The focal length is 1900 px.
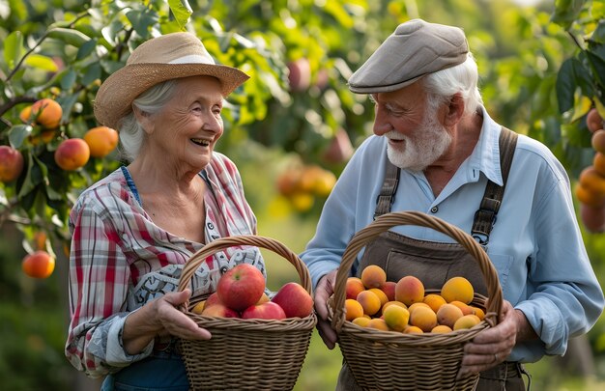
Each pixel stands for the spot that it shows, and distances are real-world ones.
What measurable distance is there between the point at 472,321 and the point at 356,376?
1.36ft

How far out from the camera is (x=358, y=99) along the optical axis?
1045 cm

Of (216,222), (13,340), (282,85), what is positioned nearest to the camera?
(216,222)

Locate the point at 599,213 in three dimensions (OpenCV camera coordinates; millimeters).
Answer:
(1249, 77, 7973)

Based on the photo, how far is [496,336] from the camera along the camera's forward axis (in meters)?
4.70

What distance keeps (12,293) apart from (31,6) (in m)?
8.77

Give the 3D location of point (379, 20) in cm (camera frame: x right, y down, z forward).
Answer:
(48, -110, 1192)

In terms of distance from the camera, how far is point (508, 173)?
17.8 feet

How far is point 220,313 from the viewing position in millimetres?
4809

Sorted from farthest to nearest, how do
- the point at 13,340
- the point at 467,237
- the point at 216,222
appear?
the point at 13,340 > the point at 216,222 > the point at 467,237

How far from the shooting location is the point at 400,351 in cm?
465

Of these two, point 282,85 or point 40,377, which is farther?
point 40,377

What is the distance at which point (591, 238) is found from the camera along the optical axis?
11.6 m

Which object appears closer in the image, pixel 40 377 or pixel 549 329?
pixel 549 329

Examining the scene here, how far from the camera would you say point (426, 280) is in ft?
17.6

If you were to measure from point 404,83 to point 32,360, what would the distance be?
32.3 ft

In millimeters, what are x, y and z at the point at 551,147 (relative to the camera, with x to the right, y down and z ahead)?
(1028, -200, 7836)

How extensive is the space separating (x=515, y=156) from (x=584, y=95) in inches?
55.6

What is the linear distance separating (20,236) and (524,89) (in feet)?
21.6

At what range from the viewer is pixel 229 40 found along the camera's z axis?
7.16m

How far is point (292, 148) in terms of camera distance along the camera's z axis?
10266 millimetres

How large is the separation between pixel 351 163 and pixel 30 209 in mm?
1369

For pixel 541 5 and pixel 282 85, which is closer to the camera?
pixel 282 85
